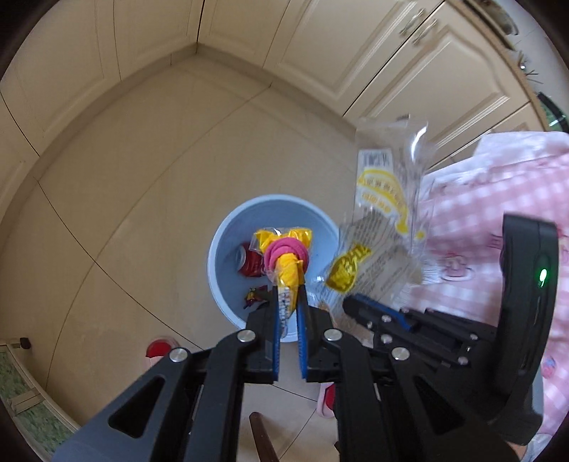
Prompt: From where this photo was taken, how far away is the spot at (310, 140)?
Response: approximately 0.779 meters

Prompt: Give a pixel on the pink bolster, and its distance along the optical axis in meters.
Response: can't see any pink bolster

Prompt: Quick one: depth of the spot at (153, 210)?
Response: approximately 0.524 meters

